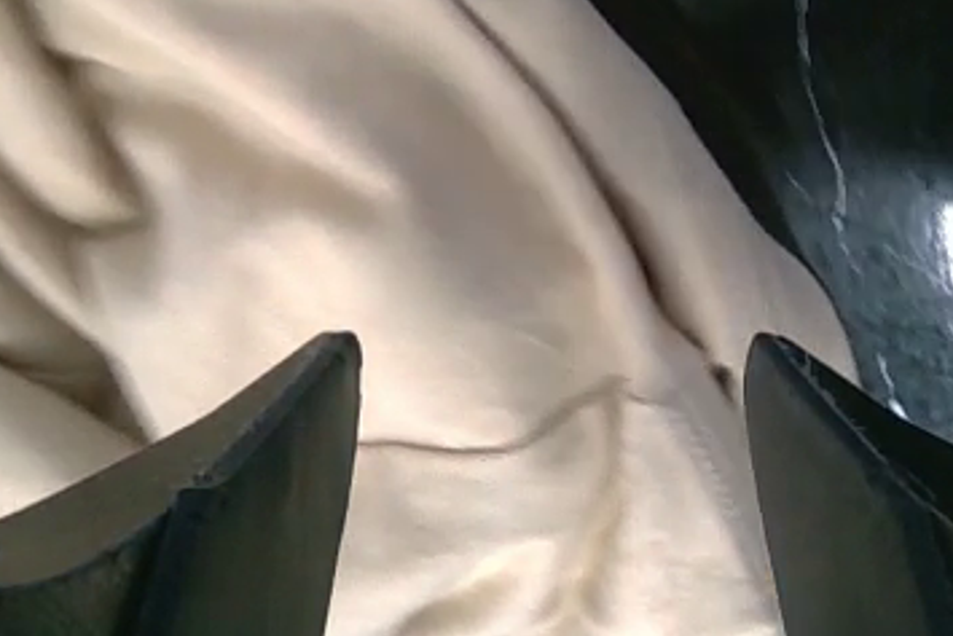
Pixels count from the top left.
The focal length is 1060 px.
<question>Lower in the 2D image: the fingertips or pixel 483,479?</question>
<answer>pixel 483,479</answer>
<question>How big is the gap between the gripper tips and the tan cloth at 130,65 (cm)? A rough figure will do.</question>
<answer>10 centimetres</answer>
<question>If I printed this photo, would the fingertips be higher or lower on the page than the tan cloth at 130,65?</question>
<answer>lower</answer>
